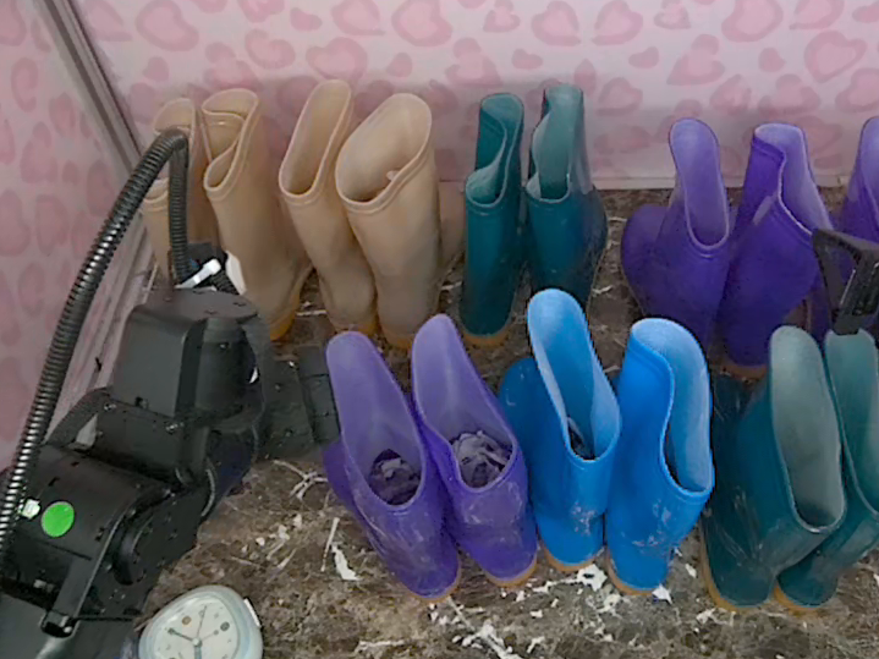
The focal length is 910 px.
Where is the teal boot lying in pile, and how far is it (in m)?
(567, 225), 0.873 m
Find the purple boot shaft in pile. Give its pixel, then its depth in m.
(783, 214), 0.841 m
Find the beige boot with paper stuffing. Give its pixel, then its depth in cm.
(385, 161), 94.2 cm
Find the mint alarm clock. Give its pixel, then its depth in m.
(199, 649), 0.830 m
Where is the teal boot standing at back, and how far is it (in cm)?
(492, 245), 90.8 cm
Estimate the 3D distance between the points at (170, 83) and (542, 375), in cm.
69.2
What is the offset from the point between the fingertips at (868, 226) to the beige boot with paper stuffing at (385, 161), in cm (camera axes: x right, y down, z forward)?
-39.6, -7.8, 27.9
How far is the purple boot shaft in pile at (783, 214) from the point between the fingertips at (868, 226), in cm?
18.0
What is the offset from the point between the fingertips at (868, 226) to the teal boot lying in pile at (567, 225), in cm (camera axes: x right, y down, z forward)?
-21.1, -1.0, 21.0
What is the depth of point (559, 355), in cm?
82.1
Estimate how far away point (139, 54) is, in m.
1.110
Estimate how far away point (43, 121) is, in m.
1.041
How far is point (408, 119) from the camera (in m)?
0.965
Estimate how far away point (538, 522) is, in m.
0.870
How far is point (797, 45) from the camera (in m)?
1.113
